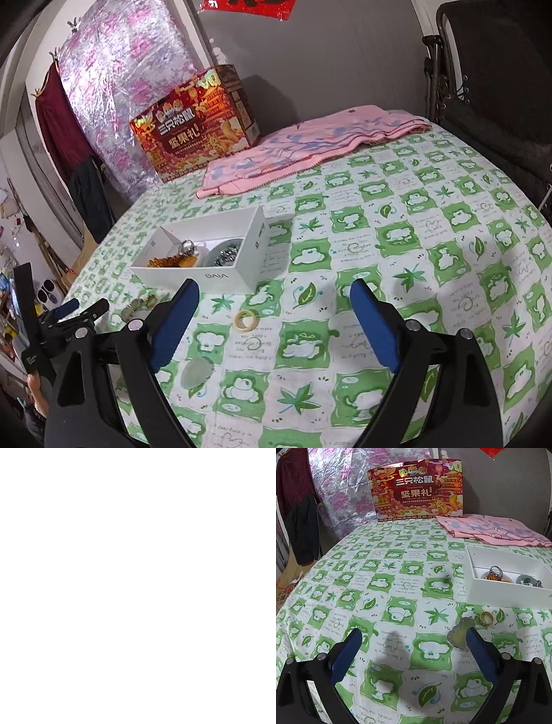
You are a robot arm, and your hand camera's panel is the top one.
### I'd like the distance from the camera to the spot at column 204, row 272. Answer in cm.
20.0 cm

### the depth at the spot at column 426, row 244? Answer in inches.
6.8 in

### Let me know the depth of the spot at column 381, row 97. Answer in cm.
58.6 cm

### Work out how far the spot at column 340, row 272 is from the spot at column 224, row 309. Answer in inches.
4.8 in

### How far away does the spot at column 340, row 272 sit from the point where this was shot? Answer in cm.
19.2 cm

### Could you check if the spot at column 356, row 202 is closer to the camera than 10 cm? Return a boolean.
false

